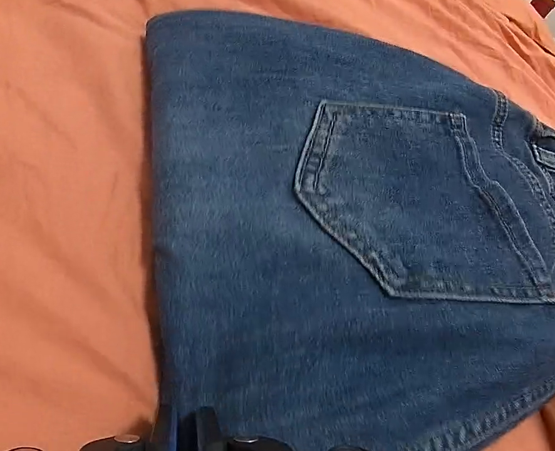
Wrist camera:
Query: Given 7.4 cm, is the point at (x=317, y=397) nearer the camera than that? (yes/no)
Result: no
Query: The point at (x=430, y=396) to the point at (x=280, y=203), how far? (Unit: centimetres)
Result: 10.0 cm
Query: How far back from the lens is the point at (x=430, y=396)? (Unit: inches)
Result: 6.8 in
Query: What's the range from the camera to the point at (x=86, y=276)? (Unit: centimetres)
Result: 16.1 cm
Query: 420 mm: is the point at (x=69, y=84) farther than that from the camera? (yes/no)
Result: no
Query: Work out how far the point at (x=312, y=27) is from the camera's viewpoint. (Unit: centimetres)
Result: 27.6 cm
